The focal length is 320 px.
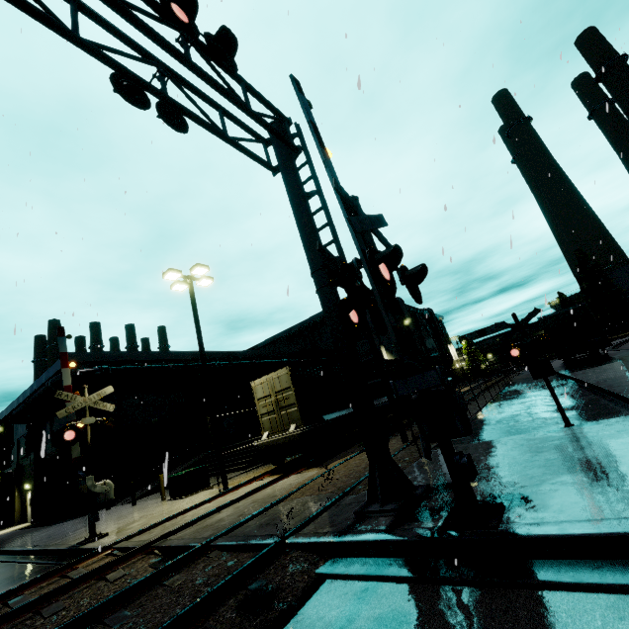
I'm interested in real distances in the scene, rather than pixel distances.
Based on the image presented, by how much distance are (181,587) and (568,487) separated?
594cm

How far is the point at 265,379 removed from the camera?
1471cm

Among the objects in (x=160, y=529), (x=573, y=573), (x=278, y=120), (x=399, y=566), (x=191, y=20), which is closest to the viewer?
(x=573, y=573)

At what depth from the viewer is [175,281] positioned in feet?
51.8

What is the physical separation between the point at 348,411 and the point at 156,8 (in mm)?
15196

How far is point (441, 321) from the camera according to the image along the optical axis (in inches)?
2967

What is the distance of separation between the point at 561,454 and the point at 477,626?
4108mm

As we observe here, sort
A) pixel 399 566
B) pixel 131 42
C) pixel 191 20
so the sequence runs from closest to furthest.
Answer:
1. pixel 399 566
2. pixel 191 20
3. pixel 131 42

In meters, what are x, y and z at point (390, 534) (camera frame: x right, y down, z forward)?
(1.04, 3.02, 4.36)

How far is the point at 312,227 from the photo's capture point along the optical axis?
278 inches

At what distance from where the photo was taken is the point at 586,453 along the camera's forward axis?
209 inches

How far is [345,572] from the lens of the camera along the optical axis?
417 centimetres

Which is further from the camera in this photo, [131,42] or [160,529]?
[160,529]

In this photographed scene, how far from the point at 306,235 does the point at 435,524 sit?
5.65 meters

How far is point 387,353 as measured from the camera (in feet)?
142

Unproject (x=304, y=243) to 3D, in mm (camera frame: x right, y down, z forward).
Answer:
(-234, -1588, 7064)

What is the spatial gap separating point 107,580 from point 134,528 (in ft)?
15.4

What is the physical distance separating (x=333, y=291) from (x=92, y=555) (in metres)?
9.28

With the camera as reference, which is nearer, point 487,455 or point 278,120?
point 487,455

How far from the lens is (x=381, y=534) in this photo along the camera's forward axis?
444 cm

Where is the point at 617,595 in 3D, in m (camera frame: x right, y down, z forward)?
(2.53, 2.35, 2.66)

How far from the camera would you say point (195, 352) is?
3036 cm
